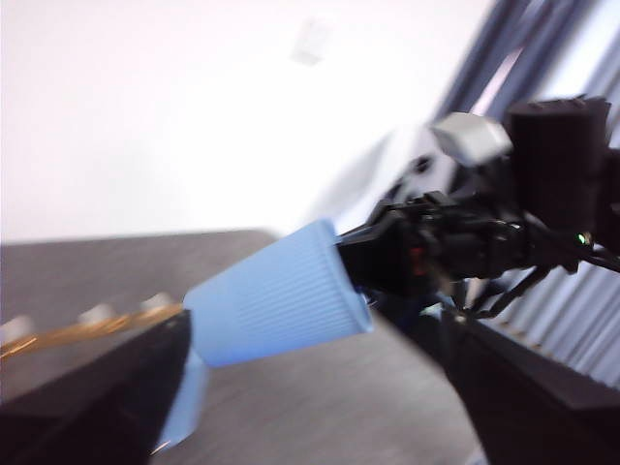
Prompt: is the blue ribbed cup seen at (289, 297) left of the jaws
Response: Yes.

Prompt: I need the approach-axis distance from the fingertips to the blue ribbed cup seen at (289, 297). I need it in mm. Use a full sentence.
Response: Depth-wise, along the approach, the blue ribbed cup seen at (289, 297) lies in front of the fingers by 120 millimetres.

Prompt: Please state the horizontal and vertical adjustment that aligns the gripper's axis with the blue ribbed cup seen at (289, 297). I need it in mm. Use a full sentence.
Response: The sideways and vertical offset from the gripper's axis to the blue ribbed cup seen at (289, 297) is 17 millimetres to the left and 58 millimetres down.

